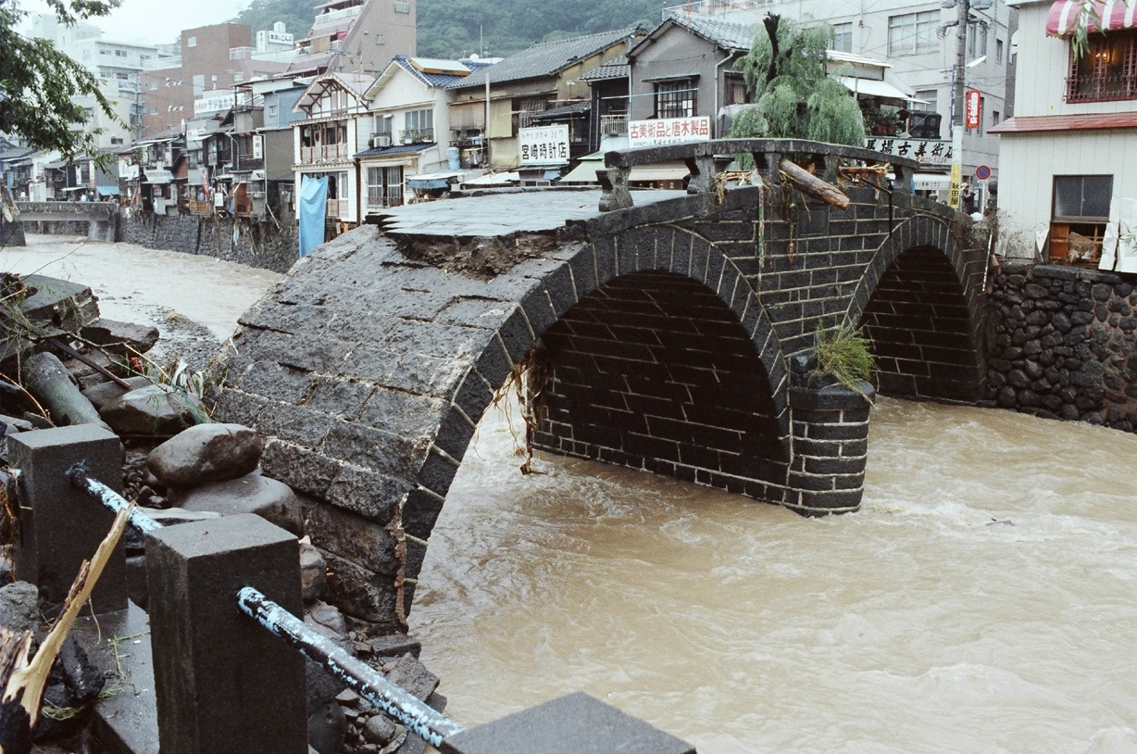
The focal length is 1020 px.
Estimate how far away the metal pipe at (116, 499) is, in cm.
374.8
